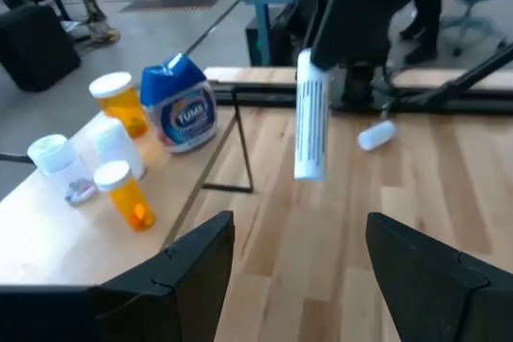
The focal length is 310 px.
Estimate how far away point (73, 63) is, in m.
3.132
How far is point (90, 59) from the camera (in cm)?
332.6
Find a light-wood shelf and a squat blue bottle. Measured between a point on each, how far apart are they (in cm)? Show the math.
Light-wood shelf: pixel (39, 214), depth ≈ 29.0 cm
Squat blue bottle: pixel (179, 105), depth ≈ 29.9 cm
Offset in the image plane ≈ 16.8 cm
Depth offset = 29.9 − 29.0 = 0.9 cm
Total distance = √(offset in the image plane² + depth offset²) = √(16.8² + 0.9²) = 16.8 cm
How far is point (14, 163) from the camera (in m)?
2.082
